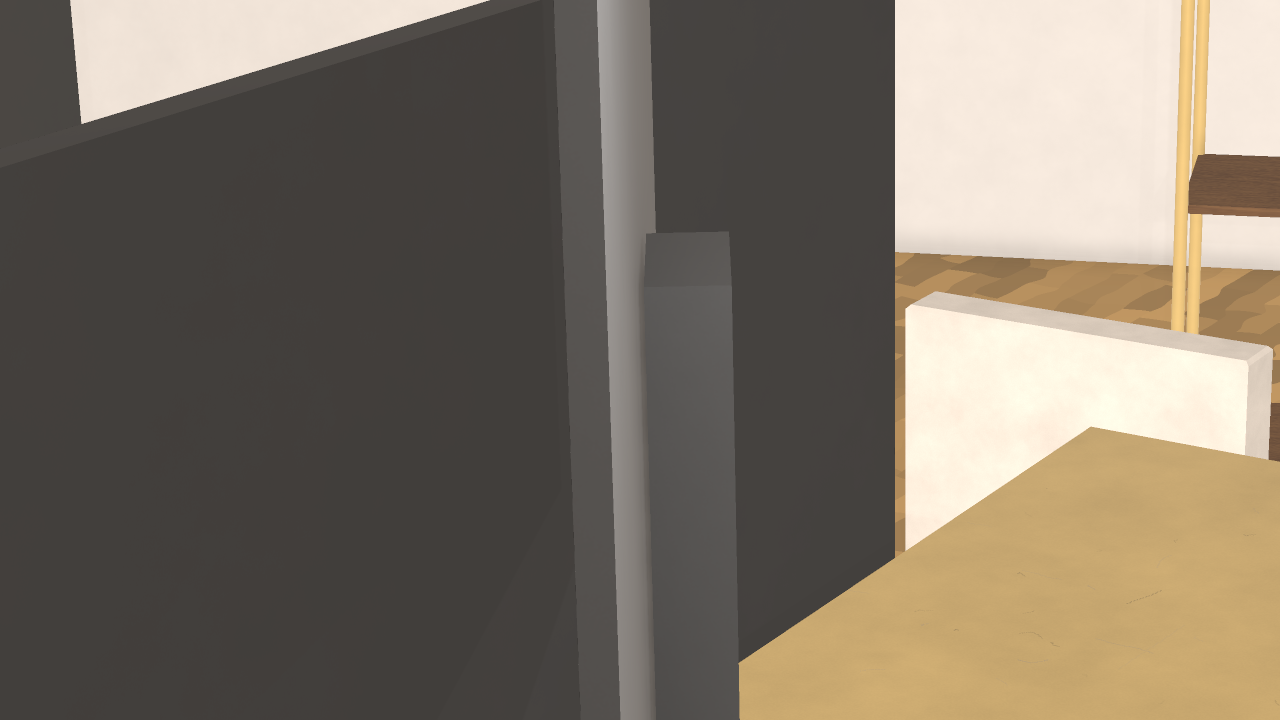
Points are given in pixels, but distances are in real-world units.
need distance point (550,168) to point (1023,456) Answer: Point (1023,456) lies at a distance from point (550,168) of about 165.1 centimeters.
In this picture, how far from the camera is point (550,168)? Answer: Relative to the camera, point (550,168) sits at a depth of 129.7 centimeters.
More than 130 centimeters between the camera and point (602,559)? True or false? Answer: false
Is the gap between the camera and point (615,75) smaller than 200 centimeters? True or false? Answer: true
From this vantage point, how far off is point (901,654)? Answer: The camera is separated from point (901,654) by 126.0 centimeters.
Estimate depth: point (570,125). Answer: From where the picture was taken, point (570,125) is about 54.9 centimeters away.
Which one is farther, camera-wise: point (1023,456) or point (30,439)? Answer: Of point (1023,456) and point (30,439), the one sitting further away is point (1023,456).
